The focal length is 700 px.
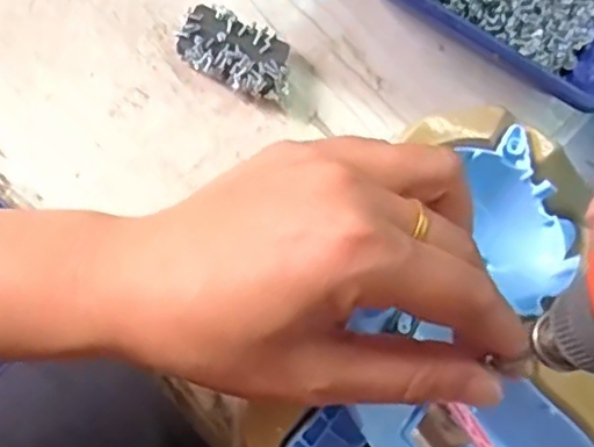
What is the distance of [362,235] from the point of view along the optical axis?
0.625 feet

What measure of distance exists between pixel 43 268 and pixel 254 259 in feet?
0.216

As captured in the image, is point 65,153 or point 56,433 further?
point 56,433

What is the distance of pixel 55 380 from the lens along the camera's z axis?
15.44 inches

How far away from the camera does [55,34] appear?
326mm

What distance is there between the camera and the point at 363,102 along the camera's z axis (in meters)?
0.344

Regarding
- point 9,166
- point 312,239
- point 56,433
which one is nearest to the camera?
point 312,239

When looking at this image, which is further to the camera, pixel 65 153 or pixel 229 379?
pixel 65 153

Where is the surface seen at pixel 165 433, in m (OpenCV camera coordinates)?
(-0.074, 0.118, 0.394)

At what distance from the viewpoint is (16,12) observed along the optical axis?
321mm

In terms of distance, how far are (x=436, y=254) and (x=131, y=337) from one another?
0.091 metres

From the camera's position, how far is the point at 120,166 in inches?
12.75

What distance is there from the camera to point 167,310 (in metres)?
0.200

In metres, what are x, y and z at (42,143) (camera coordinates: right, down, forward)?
(-0.120, -0.038, 0.318)

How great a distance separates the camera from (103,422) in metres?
0.387

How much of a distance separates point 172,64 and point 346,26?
3.56 inches

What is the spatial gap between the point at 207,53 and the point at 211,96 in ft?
0.072

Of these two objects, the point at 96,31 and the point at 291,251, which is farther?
the point at 96,31

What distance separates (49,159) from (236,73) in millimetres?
96

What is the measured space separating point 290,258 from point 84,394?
0.242 metres

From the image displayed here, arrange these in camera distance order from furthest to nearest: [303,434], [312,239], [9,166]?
[9,166] > [303,434] > [312,239]

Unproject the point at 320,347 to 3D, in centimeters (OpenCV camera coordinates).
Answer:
(0.7, 3.6, 20.8)

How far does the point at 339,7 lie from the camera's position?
352 mm
